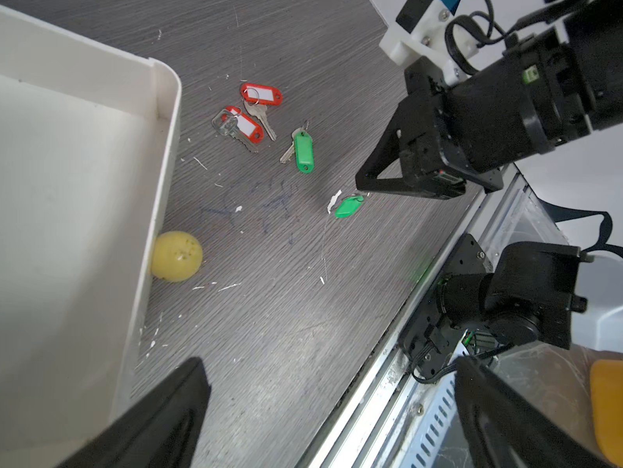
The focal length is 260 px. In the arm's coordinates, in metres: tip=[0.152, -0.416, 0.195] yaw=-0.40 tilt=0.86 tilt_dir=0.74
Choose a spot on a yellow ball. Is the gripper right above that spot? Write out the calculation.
Yellow ball: at (177, 262)
Going straight down, the gripper lands at: (245, 333)
Gap right in the picture ≈ -0.057 m
Gap up in the picture ≈ 0.045 m
Picture right, in the arm's axes = (cos(yaw), sin(yaw)) = (cos(-0.40), sin(-0.40)) = (0.921, -0.389)
Picture up, in the arm's axes = (-sin(yaw), cos(yaw)) = (0.389, 0.921)
Move = gap right × picture right + gap up × picture up = -0.057 × (0.921, -0.389) + 0.045 × (0.389, 0.921) = (-0.035, 0.064) m
New position = tip + move = (0.152, -0.416) + (-0.035, 0.064) = (0.117, -0.352) m
Length of the move = √((-0.035)² + 0.064²) = 0.073 m
Lined up (within 0.02 m)? 0.073 ≥ 0.02, so no
